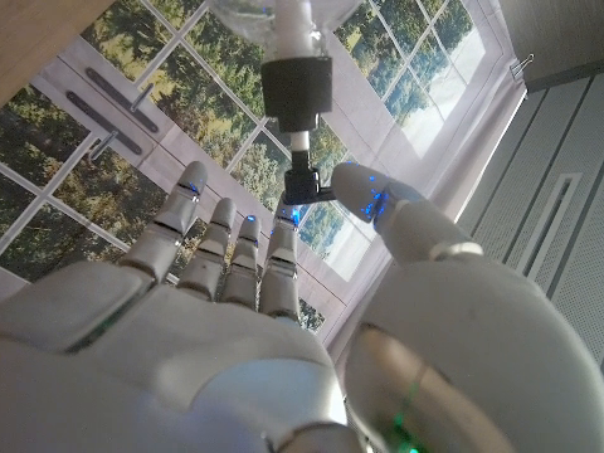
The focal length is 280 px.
1. Find the real distance, not the image one, between the spot at (522, 205) and the spot at (72, 53).
[A] 334 mm [B] 587 mm [C] 1808 mm [D] 1030 mm
C
2. Find the real distance, not the image one, between the spot at (320, 154) and the spot at (100, 224).
[A] 1798 mm [B] 453 mm [C] 3584 mm [D] 902 mm
B
3. Find the real distance, not the image one, between the spot at (590, 237) and the spot at (238, 179).
[A] 1448 mm [B] 815 mm
A
4. I need to know: is the spot at (590, 237) over 600 mm from the camera?
[A] Yes [B] No
A
